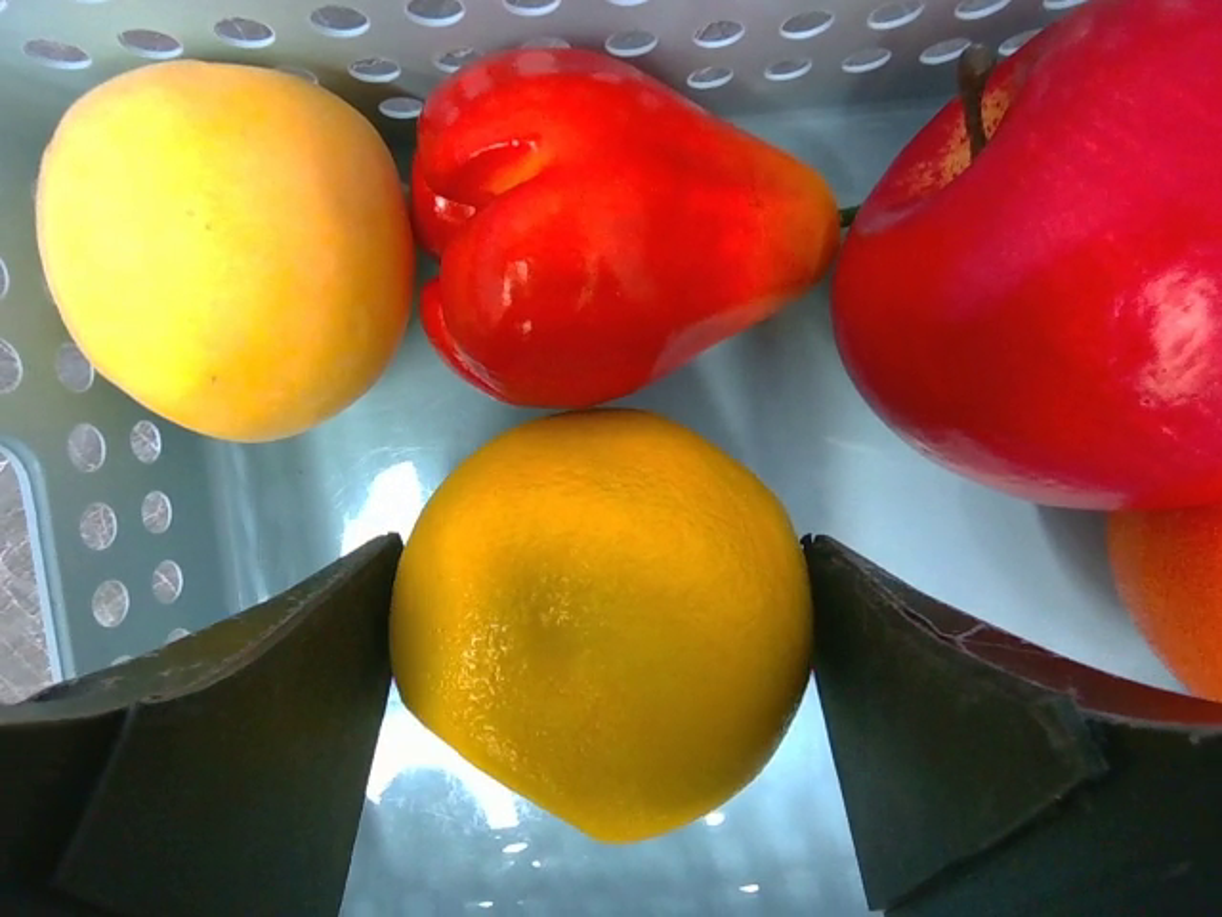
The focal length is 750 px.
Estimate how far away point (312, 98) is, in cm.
11.9
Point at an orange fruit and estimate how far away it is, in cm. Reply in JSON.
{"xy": [1165, 553], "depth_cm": 13.2}
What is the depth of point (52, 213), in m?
0.108
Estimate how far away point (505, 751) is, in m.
0.107
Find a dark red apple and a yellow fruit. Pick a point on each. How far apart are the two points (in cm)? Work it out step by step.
Dark red apple: at (1028, 287), depth: about 10.1 cm
Yellow fruit: at (600, 621), depth: about 10.7 cm
Gap in the image plane: about 7.5 cm
Depth gap = 10.7 - 10.1 = 0.6 cm
Distance = sqrt(gap in the image plane^2 + depth gap^2) = sqrt(7.5^2 + 0.6^2) = 7.5 cm
